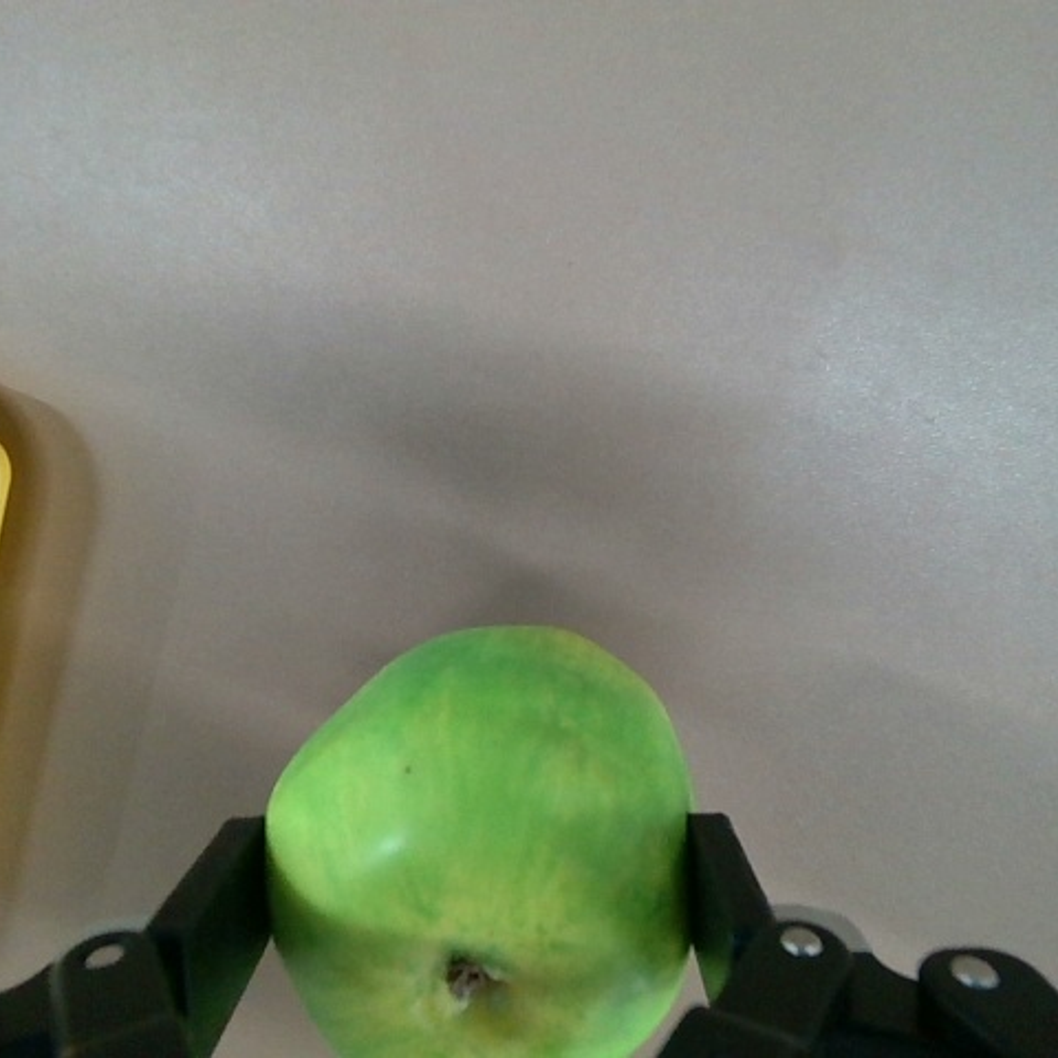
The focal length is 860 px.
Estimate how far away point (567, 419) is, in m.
0.275
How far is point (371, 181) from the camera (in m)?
0.279
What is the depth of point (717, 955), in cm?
12.8
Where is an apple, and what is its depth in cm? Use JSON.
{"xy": [477, 825], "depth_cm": 12.1}
